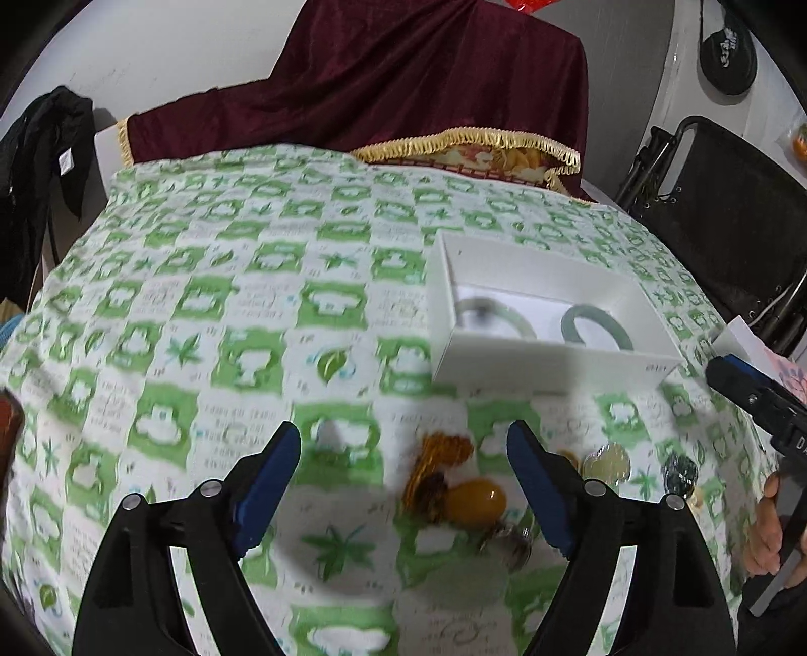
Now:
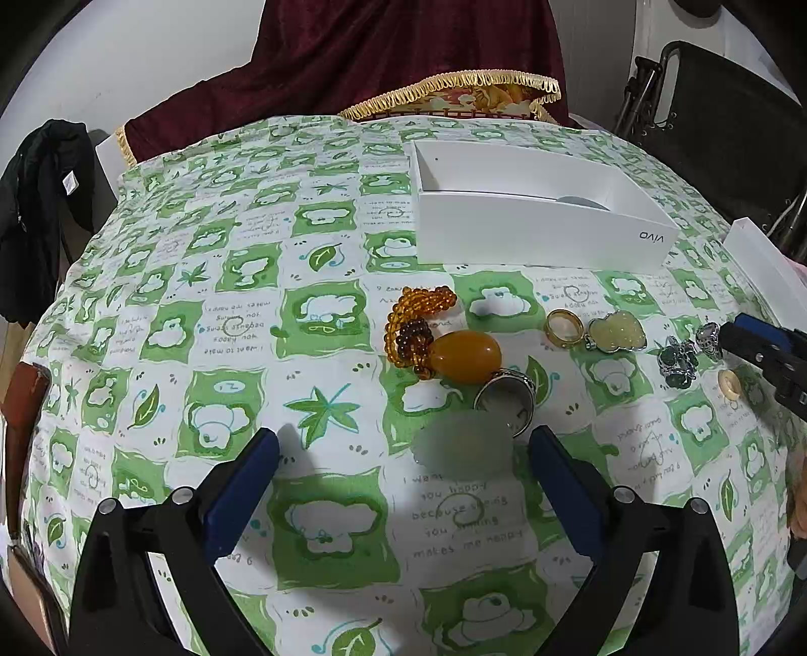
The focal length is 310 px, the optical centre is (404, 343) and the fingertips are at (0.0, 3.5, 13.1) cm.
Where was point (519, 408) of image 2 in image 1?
[515, 546]
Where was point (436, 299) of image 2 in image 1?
[453, 449]
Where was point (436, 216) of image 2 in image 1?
[463, 352]
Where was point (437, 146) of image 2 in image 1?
[463, 241]
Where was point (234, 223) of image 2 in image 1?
[231, 287]
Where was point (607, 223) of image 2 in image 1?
[617, 361]
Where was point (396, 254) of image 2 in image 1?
[410, 370]
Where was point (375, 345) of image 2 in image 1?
[389, 486]
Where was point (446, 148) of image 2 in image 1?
[471, 244]
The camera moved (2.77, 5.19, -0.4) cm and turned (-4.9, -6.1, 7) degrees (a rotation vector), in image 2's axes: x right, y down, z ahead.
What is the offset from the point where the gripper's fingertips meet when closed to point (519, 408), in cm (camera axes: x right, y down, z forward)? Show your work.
Match in image 1: (515, 546)
Lens distortion: too large to triangulate
Depth ≈ 12.1 cm
Right of the camera ≈ 4.8 cm
Down from the camera ≈ 2.7 cm
Offset = (right, down, depth) − fingertips = (4.8, 2.7, 12.1) − (0.0, 3.5, 13.1) = (4.8, -0.8, -1.0) cm
Would closing now pinch that exact spot? maybe
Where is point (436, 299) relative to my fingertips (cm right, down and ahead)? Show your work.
Match in image 1: (453, 449)
Lens distortion: small
Corrected for the turn = (453, 449) rotated by (4.9, 6.1, -7) degrees = (497, 414)
Disparity in y = 414 − 299 = 115 px
Pixels from centre = 414 − 343 = 71 px
Depth = (focal length × move down − pixels from centre × move ahead) ÷ disparity = (310 × 5.19 − 71 × (-0.4)) ÷ 115 = (1608.9 − (-28.4)) ÷ 115 = 1637.3 ÷ 115 = 14.2 cm
Right of the camera = (x − centre x) × depth ÷ focal length = (436 − 404) × 14.2 ÷ 310 = 1.5 cm
Down from the camera = (y − centre y) × depth ÷ focal length = (299 − 343) × 14.2 ÷ 310 = -2.0 cm
Offset = (right, down, depth) − fingertips = (1.5, -2.0, 14.2) − (0.0, 3.5, 13.1) = (1.5, -5.5, 1.1) cm
Would closing now pinch that exact spot? no
